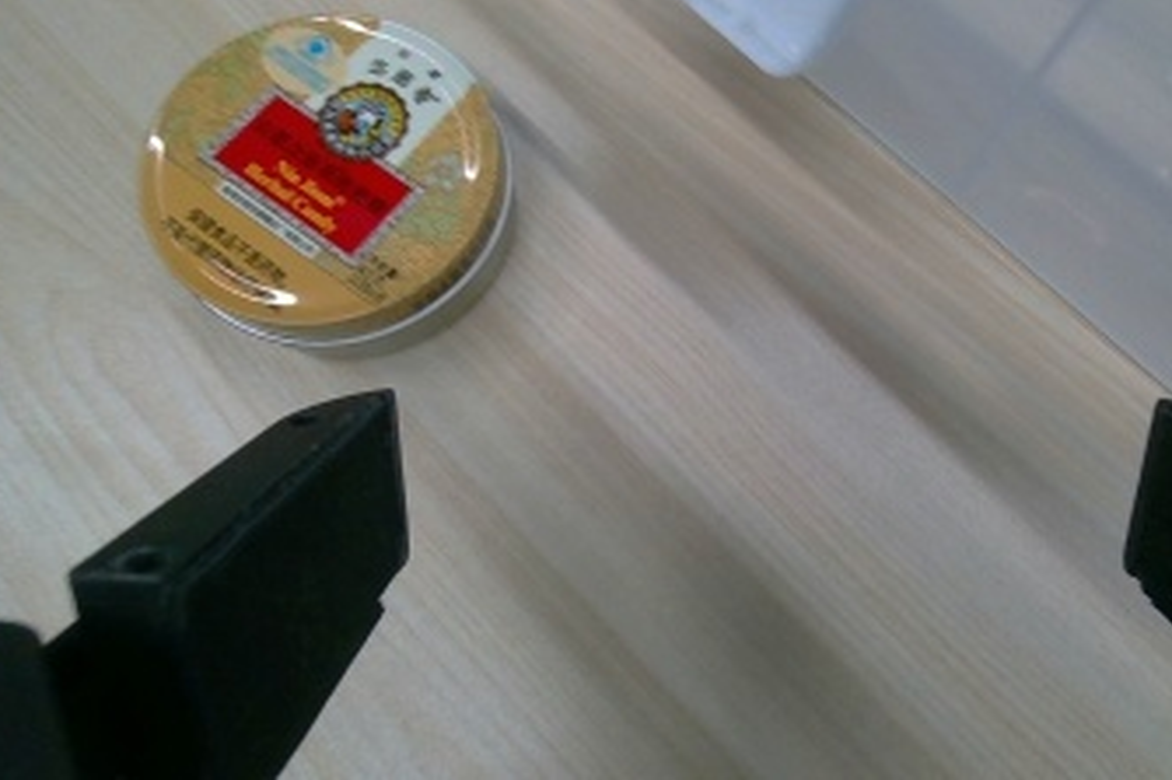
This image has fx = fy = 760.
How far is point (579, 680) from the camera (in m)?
0.147
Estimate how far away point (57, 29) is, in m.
0.180
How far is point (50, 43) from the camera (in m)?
0.179
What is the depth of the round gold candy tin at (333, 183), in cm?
14.5
